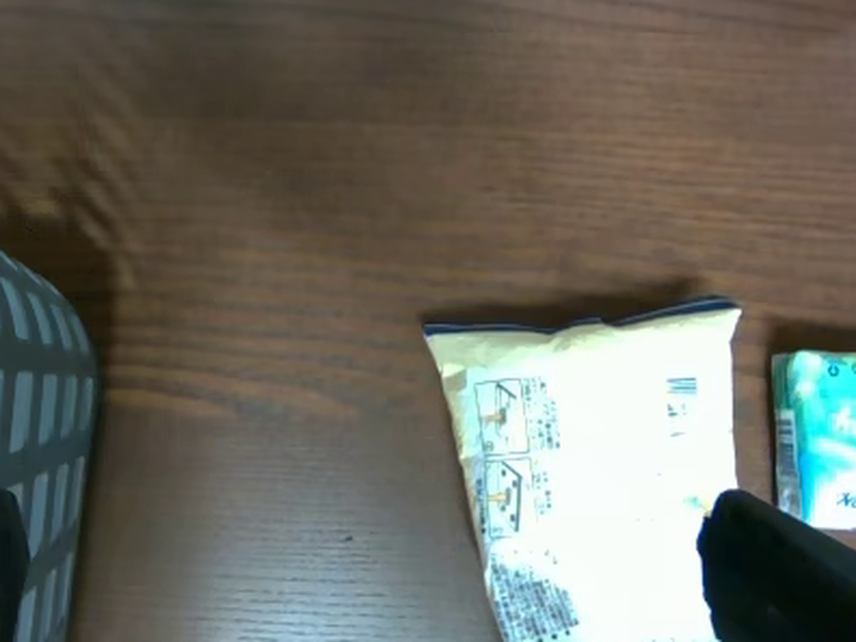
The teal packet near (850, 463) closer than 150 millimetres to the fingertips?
no
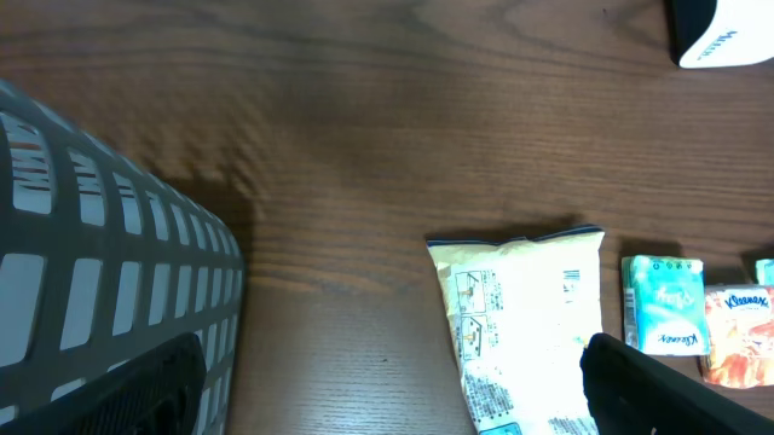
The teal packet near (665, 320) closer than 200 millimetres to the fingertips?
no
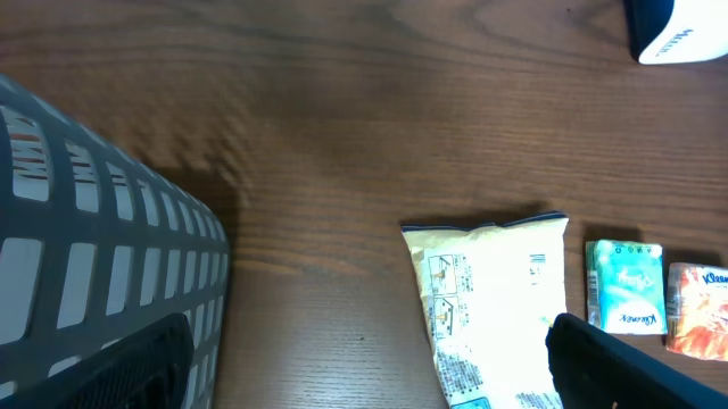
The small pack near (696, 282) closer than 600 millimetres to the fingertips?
yes
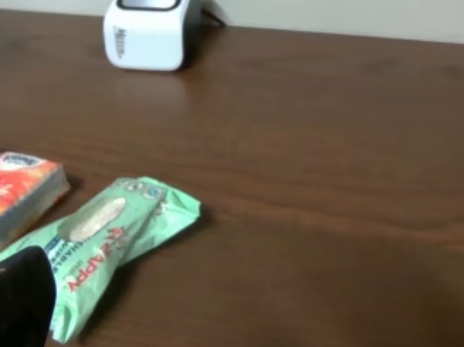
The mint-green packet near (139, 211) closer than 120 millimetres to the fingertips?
no
